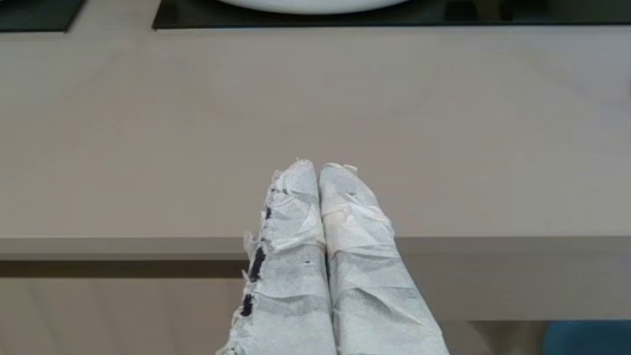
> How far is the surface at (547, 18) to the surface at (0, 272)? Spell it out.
forty-six centimetres
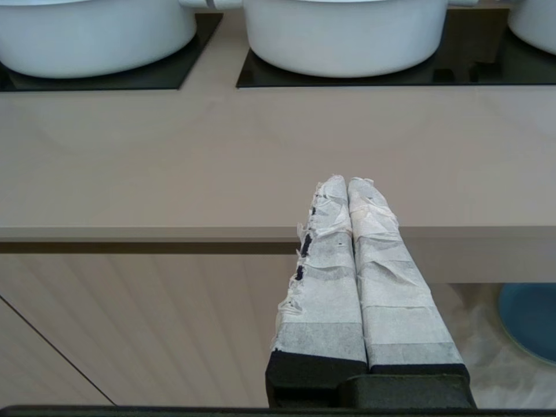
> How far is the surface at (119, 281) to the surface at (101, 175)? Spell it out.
ten centimetres
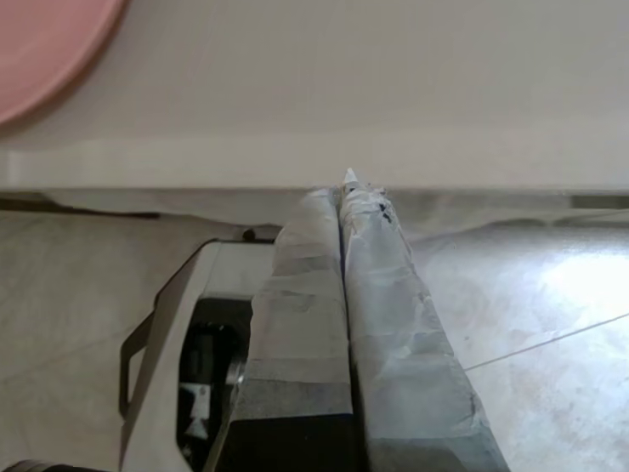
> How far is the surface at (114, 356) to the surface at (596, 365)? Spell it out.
one hundred one centimetres
